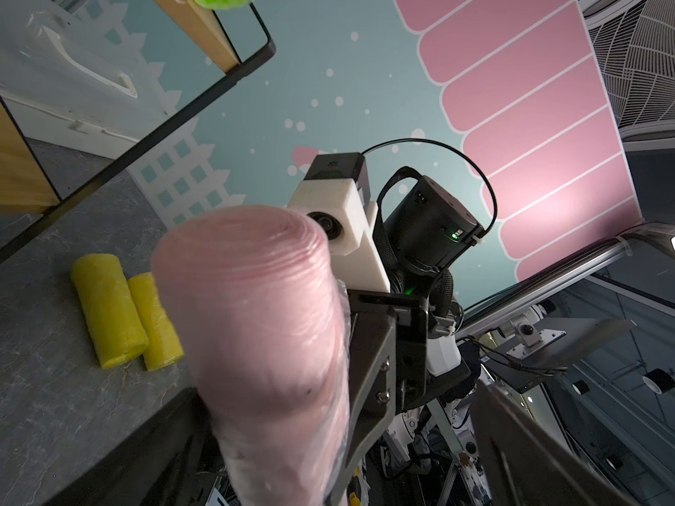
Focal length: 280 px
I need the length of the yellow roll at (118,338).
13 cm

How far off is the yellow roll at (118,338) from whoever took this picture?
34 cm

